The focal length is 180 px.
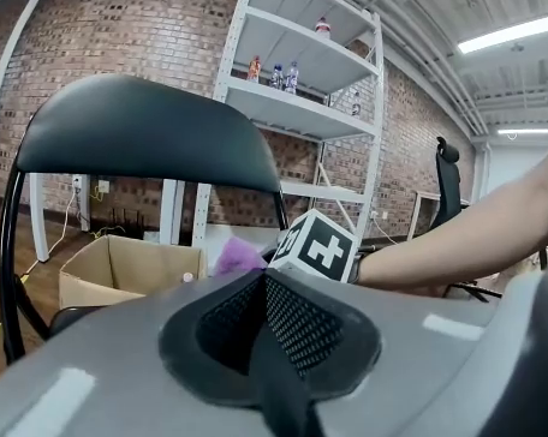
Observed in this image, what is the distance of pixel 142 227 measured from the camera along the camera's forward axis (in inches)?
46.38

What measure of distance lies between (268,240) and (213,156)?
1.038 meters

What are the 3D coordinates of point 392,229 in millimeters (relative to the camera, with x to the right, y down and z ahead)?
(1644, 206, 2349)

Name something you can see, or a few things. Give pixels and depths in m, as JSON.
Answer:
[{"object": "purple cloth", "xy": [238, 257], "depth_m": 0.286}]

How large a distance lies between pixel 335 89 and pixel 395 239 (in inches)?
85.76

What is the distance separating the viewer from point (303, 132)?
4.458 ft

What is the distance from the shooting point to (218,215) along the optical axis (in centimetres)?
138.2

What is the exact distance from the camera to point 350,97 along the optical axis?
1551 millimetres

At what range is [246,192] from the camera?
1414 mm

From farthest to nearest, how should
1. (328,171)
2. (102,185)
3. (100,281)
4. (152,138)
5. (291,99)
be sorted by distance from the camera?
(328,171) > (102,185) > (291,99) > (100,281) > (152,138)

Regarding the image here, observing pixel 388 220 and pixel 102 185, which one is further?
pixel 388 220

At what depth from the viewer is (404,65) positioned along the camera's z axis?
1746 millimetres

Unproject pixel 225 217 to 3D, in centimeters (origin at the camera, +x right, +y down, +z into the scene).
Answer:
(-38.3, 0.1, 141.0)

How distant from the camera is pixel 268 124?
1.264m

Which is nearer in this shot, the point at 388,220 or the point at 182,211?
the point at 182,211

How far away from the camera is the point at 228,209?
1401mm

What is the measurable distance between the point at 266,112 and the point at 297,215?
0.950m

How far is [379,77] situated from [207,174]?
1.307m
